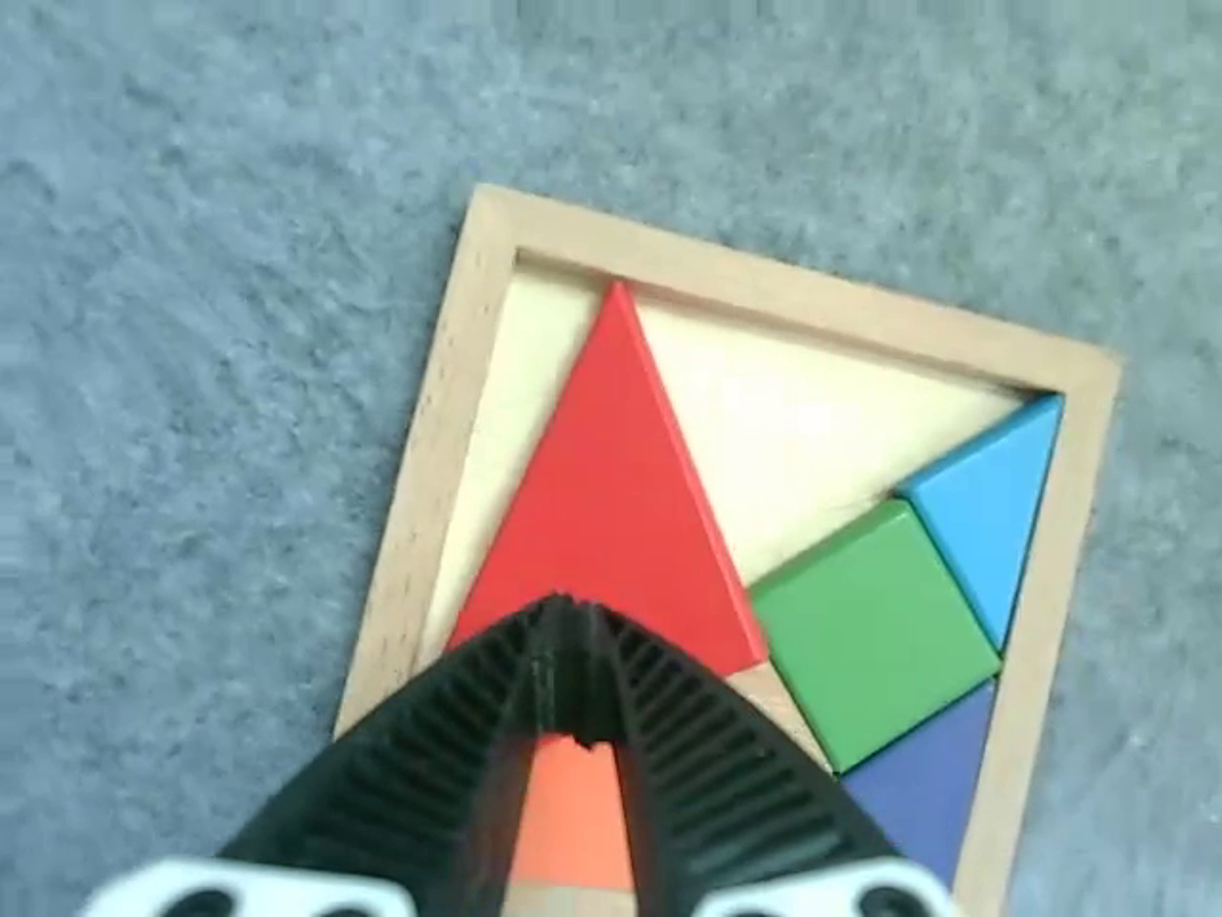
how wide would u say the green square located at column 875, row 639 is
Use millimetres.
36 millimetres, roughly.
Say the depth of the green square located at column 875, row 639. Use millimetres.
The depth is 155 millimetres.
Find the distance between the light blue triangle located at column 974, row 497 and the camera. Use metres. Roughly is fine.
Maybe 0.16 metres.
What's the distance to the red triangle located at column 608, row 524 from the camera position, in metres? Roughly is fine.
The camera is 0.15 metres from the red triangle located at column 608, row 524.
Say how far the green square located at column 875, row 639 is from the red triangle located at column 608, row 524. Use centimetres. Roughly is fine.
Around 5 centimetres.
